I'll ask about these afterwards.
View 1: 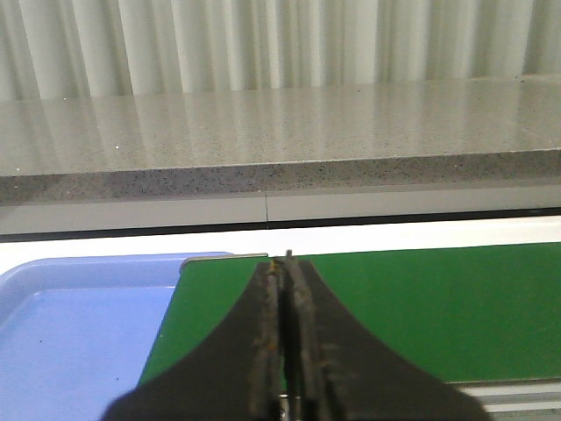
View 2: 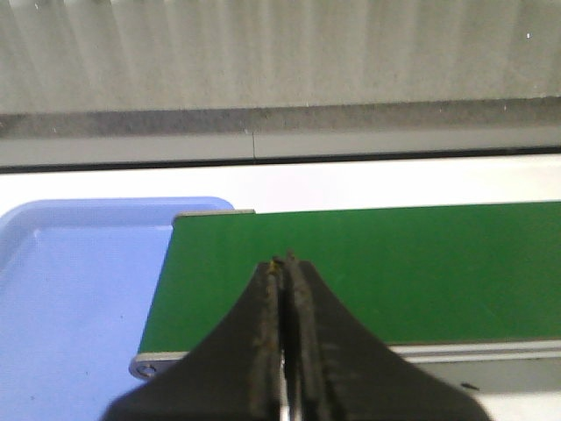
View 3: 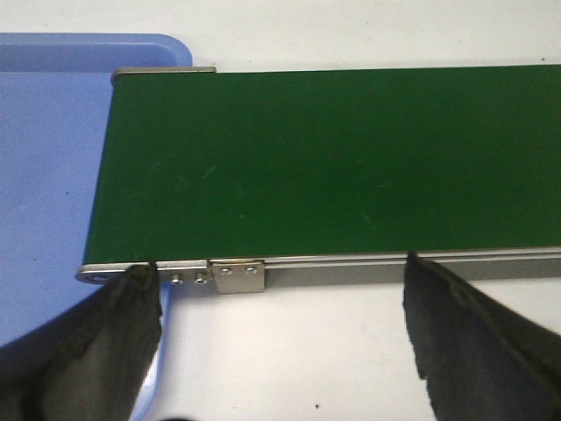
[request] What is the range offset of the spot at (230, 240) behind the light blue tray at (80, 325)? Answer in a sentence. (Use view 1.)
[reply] Seen from the camera, the spot at (230, 240) lies further off than the light blue tray at (80, 325) by about 5.6 in.
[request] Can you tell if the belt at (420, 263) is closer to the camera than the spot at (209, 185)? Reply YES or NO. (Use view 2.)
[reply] YES
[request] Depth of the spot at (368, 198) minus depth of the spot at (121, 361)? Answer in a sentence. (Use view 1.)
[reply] The offset in depth of the spot at (368, 198) relative to the spot at (121, 361) is 8.3 in.
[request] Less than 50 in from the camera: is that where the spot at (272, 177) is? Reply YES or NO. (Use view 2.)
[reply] YES
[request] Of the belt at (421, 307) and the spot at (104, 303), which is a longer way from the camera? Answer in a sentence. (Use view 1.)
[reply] Of the belt at (421, 307) and the spot at (104, 303), the more remote from the camera is the spot at (104, 303).
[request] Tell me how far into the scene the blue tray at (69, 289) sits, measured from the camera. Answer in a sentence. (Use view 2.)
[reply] The blue tray at (69, 289) appears at a camera distance of 16.9 in.
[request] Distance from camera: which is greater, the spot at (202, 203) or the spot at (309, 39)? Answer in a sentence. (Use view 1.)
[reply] Of the spot at (202, 203) and the spot at (309, 39), the one sitting further away is the spot at (309, 39).
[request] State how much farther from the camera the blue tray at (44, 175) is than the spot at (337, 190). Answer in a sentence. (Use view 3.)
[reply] Compared with the spot at (337, 190), the blue tray at (44, 175) is farther from the lens by 2.7 in.
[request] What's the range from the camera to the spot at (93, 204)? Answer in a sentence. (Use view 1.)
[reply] Looking through the camera, the spot at (93, 204) is about 22.8 in away.
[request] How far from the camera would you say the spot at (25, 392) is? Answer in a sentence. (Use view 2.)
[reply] The estimated depth of the spot at (25, 392) from the camera is 13.7 in.
